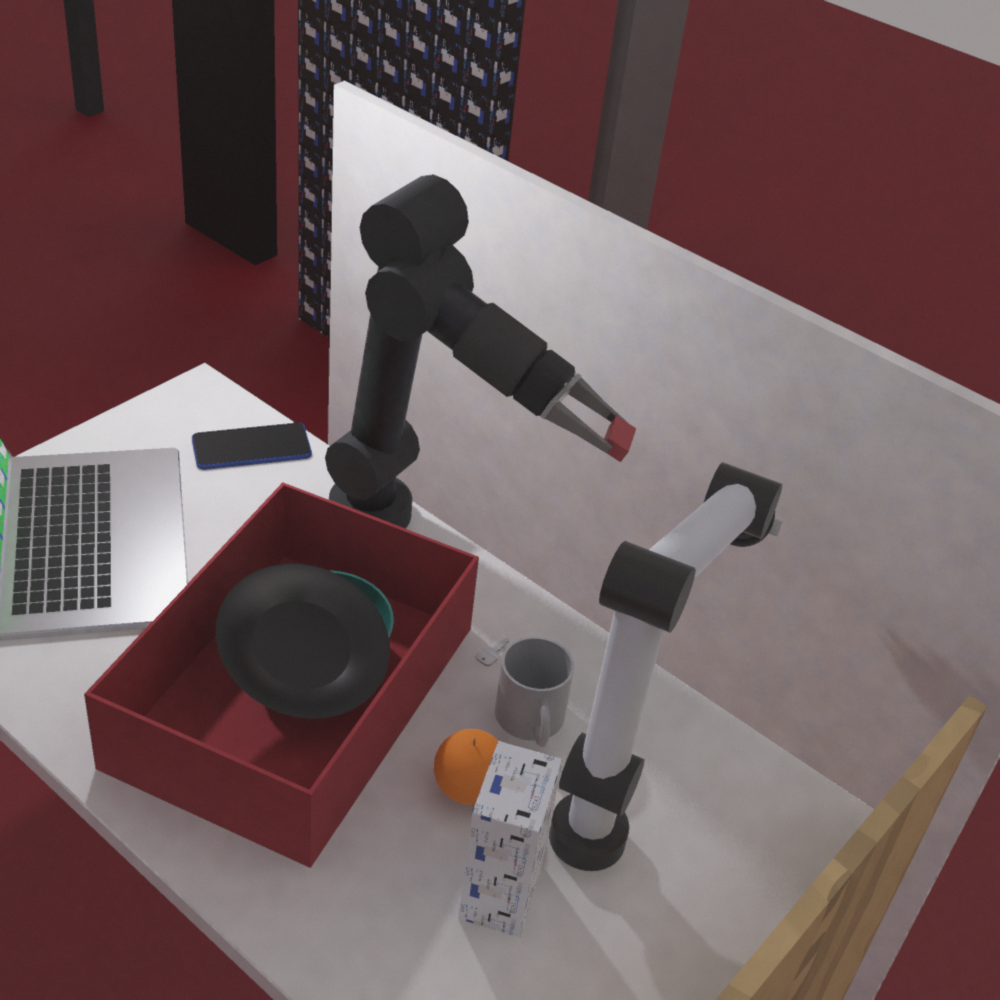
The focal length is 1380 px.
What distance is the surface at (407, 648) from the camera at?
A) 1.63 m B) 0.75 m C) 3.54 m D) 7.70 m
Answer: A
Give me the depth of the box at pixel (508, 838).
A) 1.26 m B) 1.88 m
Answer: A
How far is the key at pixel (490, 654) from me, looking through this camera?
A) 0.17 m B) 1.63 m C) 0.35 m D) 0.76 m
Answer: B
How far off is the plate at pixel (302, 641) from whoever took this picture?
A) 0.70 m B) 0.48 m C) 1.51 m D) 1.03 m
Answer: C
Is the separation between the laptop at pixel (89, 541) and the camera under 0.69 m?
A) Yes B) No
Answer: B
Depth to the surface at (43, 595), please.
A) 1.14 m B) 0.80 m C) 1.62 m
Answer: C
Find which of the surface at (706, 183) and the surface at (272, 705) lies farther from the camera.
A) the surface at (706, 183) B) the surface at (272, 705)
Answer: A
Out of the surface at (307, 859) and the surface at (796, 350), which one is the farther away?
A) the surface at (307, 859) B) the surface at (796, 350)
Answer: B
